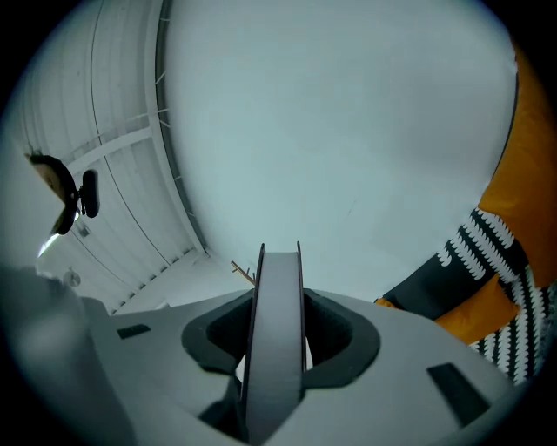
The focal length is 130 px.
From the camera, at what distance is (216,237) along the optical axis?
5.269ft

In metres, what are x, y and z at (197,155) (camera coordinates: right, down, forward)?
(-0.674, -0.549, 0.905)

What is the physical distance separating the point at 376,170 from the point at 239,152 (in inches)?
24.85

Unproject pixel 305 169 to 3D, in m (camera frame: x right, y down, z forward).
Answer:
(0.100, -0.208, 0.490)

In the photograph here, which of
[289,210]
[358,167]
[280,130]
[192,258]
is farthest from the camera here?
[192,258]

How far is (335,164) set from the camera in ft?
1.35

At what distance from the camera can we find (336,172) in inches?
16.74

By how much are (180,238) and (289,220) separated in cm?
207.3

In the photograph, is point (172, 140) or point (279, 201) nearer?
point (279, 201)

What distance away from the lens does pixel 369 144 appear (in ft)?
1.04

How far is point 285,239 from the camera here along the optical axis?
0.79 meters

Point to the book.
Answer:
(277, 332)

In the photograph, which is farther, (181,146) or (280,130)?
(181,146)

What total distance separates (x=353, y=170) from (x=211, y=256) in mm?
2450

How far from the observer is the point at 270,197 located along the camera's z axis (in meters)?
0.68

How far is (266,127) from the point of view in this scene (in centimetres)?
48.0

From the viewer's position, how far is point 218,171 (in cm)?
83.7

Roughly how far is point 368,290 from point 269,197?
2.488 feet
